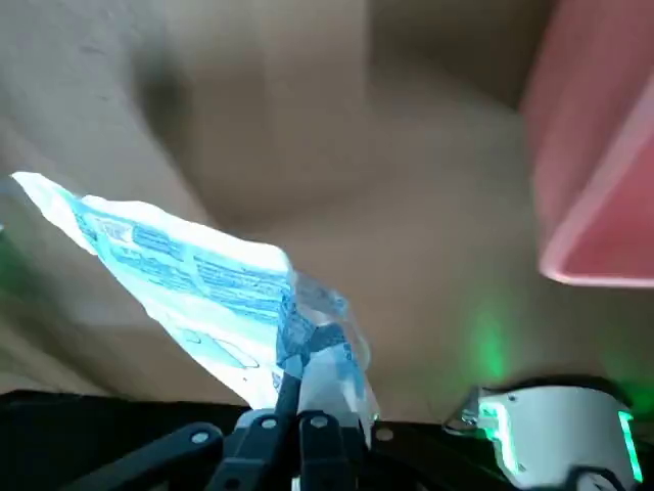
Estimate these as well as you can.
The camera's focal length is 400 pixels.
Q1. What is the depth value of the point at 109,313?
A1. 45.2 centimetres.

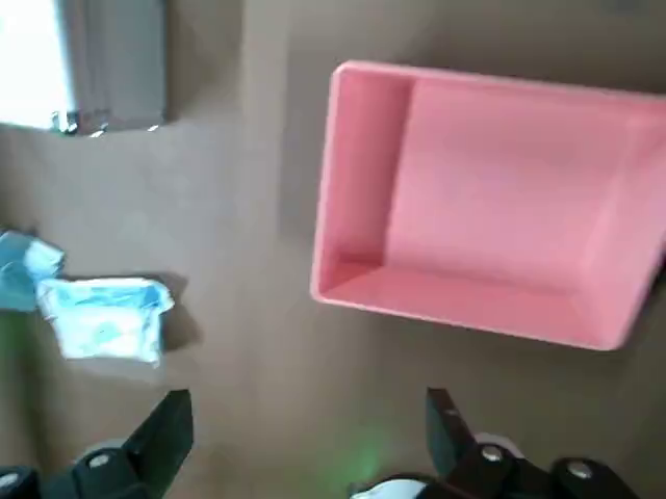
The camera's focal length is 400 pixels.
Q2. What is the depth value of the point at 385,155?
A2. 46.4 centimetres.

